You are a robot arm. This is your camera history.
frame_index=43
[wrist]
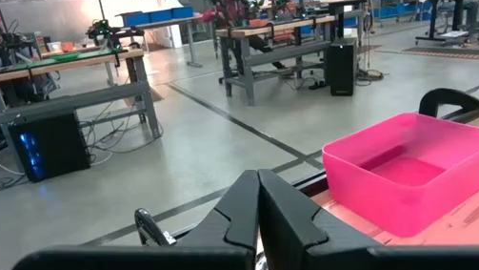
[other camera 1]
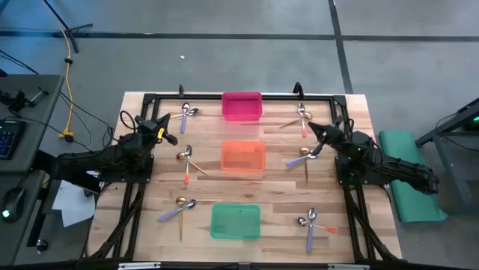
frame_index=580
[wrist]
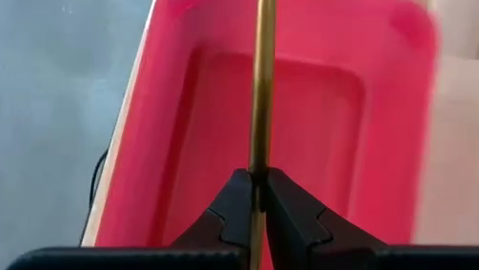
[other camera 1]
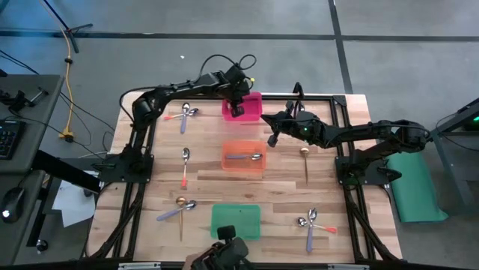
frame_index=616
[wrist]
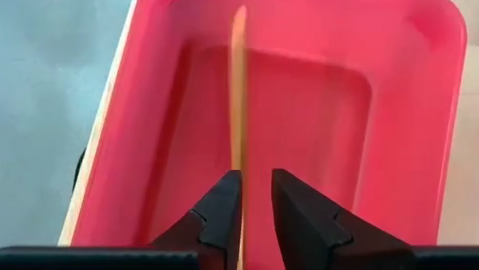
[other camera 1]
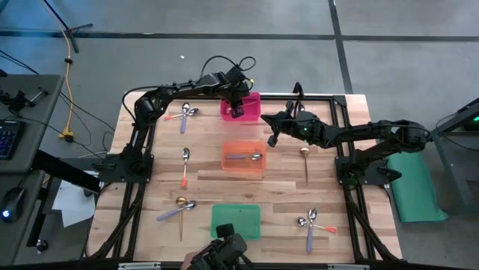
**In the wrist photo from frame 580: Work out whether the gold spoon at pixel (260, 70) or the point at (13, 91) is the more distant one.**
the point at (13, 91)

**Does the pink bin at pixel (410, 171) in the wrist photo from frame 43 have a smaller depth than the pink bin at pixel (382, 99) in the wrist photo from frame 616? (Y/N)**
N

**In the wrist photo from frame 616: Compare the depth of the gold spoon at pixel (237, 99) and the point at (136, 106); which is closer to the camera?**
the point at (136, 106)

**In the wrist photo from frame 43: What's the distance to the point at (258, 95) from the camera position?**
4.0m

